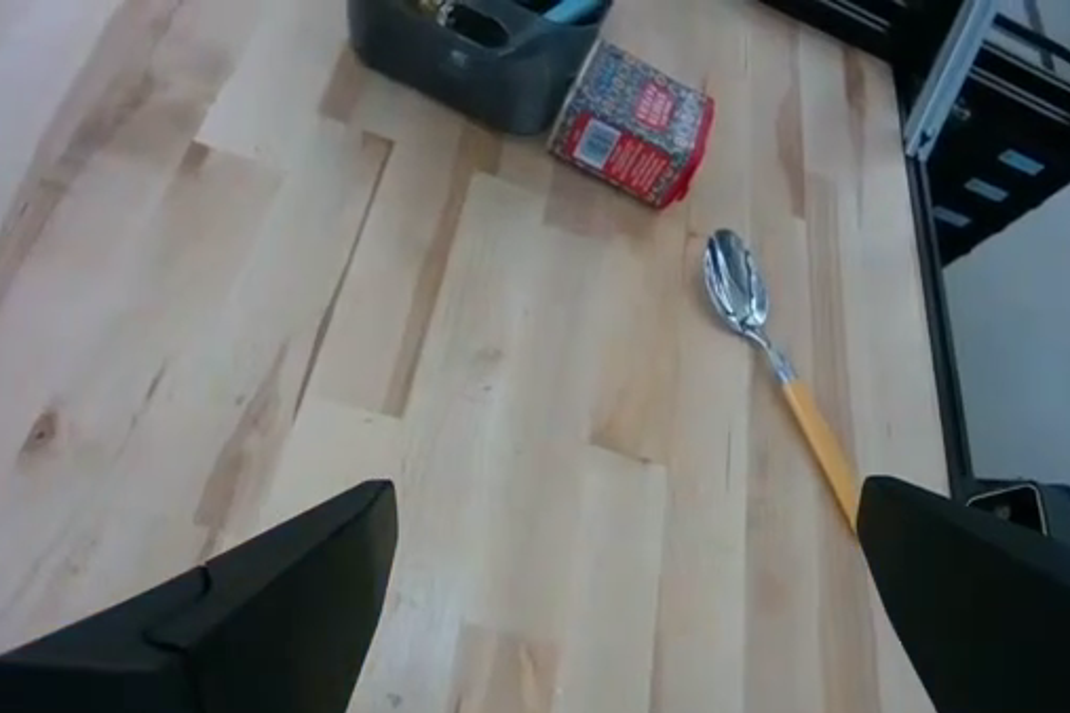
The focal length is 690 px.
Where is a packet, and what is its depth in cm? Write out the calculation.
Position in the image: (629, 123)
Edges: (567, 93), (701, 161)
Size in the image = √((701 - 567)² + (161 - 93)²) = 150 px
True size ≈ 8.2 cm
Depth = focal length × true size / size in the image = 690 × 8.2 / 150 = 37.7 cm
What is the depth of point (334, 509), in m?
0.09
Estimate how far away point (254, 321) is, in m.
0.30
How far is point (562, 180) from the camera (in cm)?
39.9
